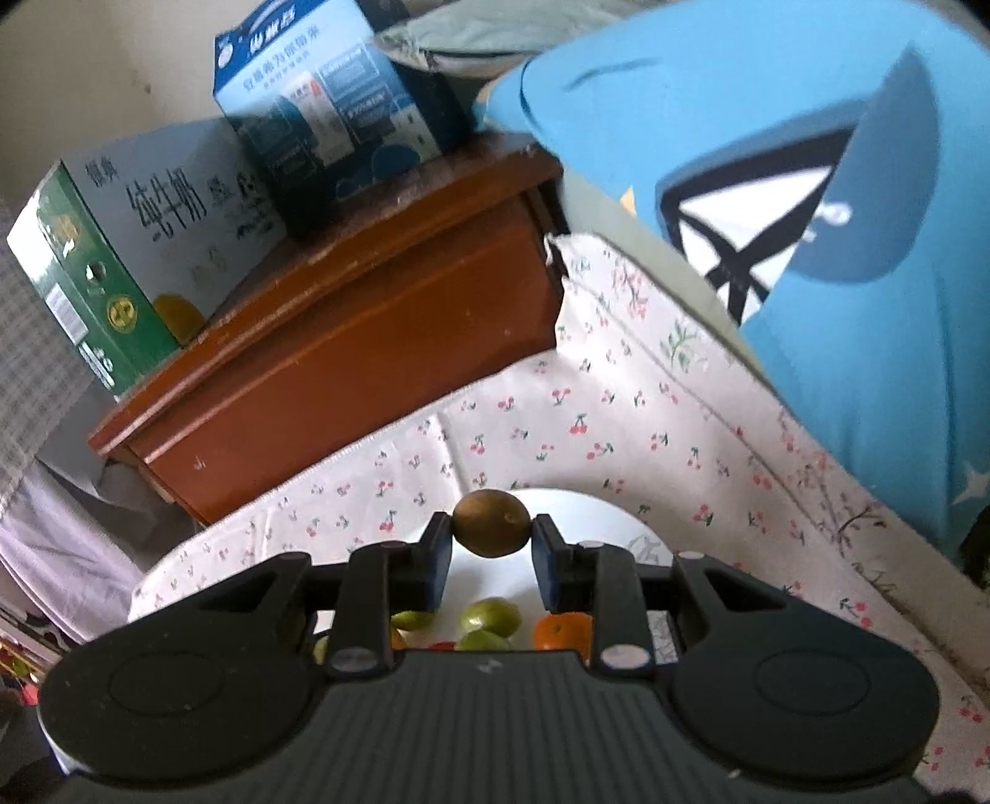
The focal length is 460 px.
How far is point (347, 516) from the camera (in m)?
0.34
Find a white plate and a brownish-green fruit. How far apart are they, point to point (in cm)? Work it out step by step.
White plate: at (582, 517), depth ≈ 24.5 cm
Brownish-green fruit: at (489, 517), depth ≈ 12.5 cm
Gap in the image plane ≈ 5.8 cm
Depth gap = 24.5 - 12.5 = 12.0 cm
Total distance = √(gap in the image plane² + depth gap²) = √(5.8² + 12.0²) = 13.3 cm
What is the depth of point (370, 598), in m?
0.07
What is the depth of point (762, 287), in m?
0.13
